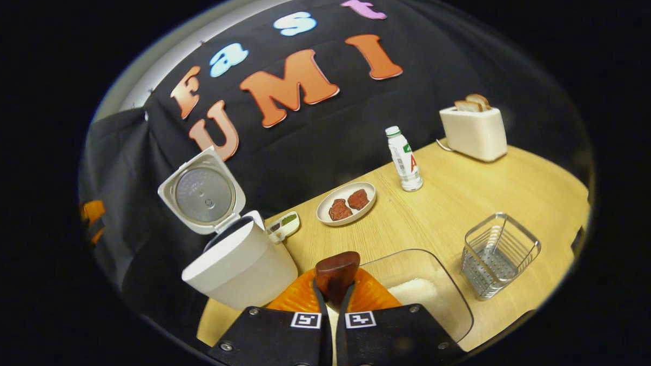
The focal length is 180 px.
The spot at x=341, y=207 sits 507 millimetres from the camera.
The spot at x=381, y=147 sits 677 millimetres from the camera.
The spot at x=374, y=103 sits 600 millimetres from the camera.
The spot at x=431, y=95 sits 545 millimetres from the camera.
The spot at x=242, y=154 sits 753 millimetres from the camera.
The spot at x=412, y=106 sits 583 millimetres from the camera.
Relative to the camera, the spot at x=446, y=257 sits at a depth of 193 millimetres.
The spot at x=412, y=106 and the spot at x=446, y=257 are 649 millimetres apart.
